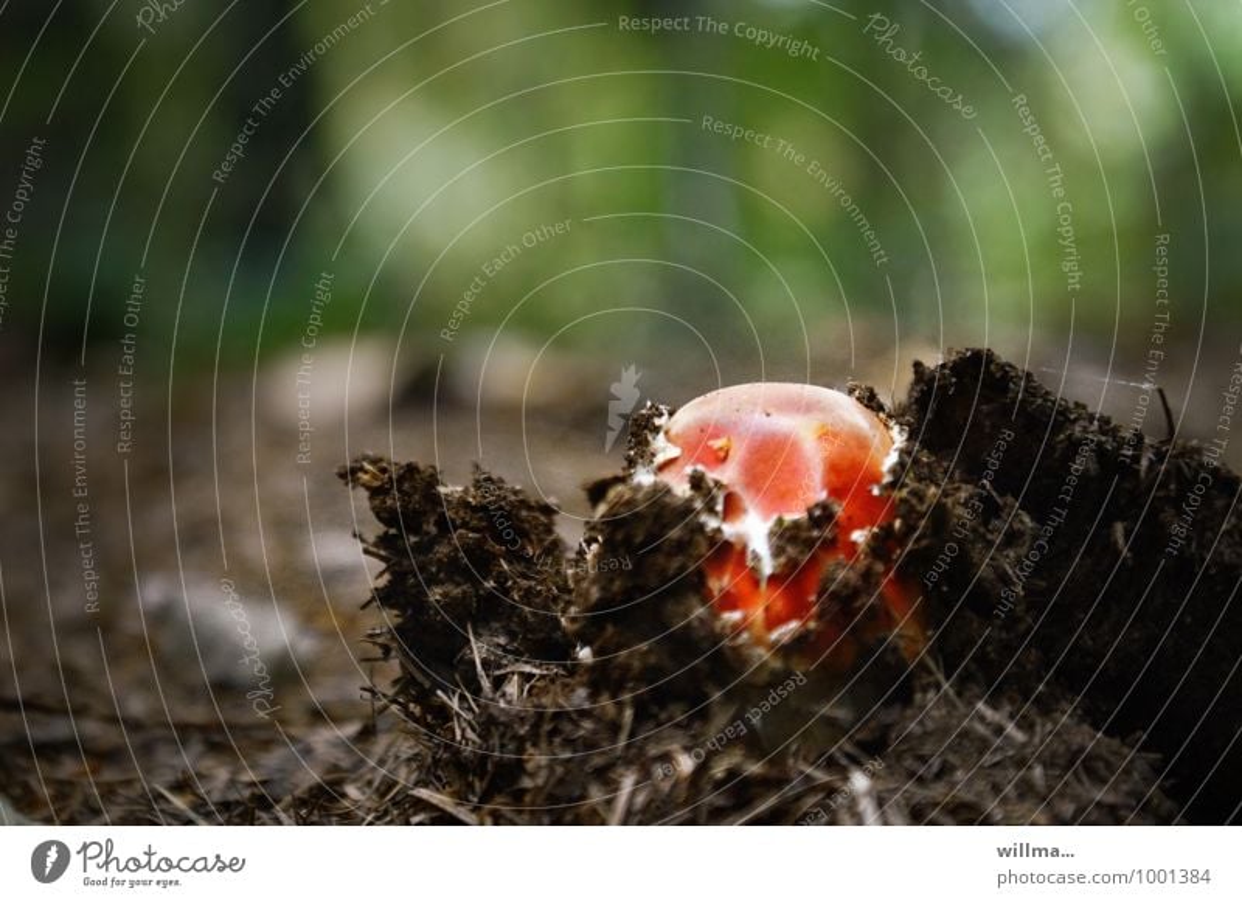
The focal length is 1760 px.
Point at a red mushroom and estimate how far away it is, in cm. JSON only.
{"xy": [787, 482], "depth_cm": 29.9}
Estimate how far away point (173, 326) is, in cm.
42.4
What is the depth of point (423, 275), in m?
0.421
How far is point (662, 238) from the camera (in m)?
0.409
